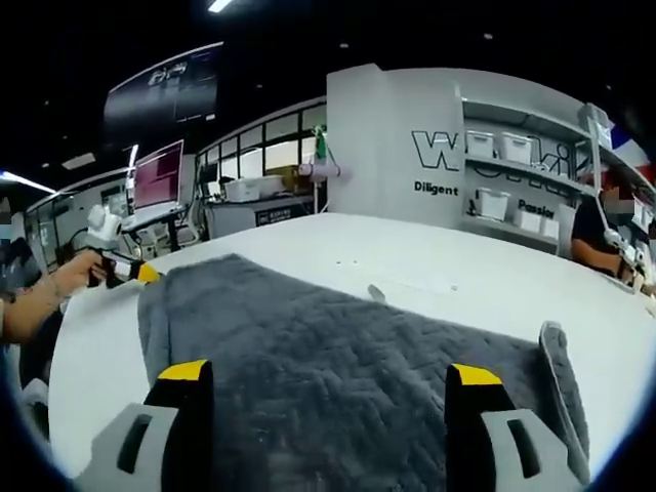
If I'm looking through this camera, how far away is the point at (384, 303)?
1.0 feet.

If I'm looking through this camera, how far away is the point at (495, 217)?
5.2 feet.

If I'm looking through this camera, how far away is the point at (245, 300)?
1.0 feet.

If I'm looking through this camera, how far away is the point at (317, 177)?
7.5 feet.

If I'm looking through this camera, how far away is the point at (377, 123)?
7.2 feet.

If I'm looking through this camera, how far away is the point at (290, 192)?
8.6 feet.

